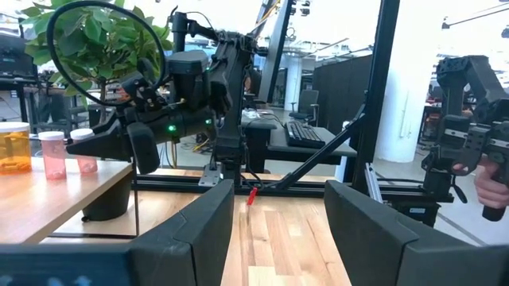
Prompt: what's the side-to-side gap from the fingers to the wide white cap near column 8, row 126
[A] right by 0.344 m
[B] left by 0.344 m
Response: [B] left by 0.344 m

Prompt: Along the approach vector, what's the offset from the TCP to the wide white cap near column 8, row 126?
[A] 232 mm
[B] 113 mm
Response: [A] 232 mm

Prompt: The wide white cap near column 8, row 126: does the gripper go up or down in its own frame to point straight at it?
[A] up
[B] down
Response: [B] down

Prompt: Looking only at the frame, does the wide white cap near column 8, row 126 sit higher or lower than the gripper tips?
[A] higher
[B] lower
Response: [A] higher

